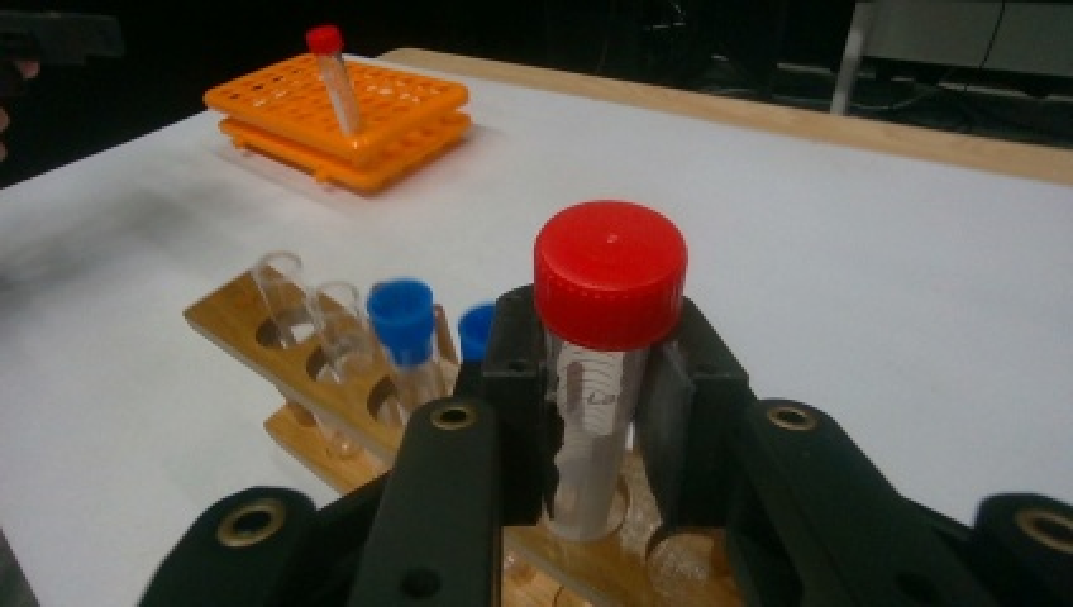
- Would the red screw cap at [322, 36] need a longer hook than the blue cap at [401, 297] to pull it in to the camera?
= yes
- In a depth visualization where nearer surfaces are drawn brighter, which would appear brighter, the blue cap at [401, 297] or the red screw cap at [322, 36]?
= the blue cap
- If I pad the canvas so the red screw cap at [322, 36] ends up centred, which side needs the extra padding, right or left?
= left
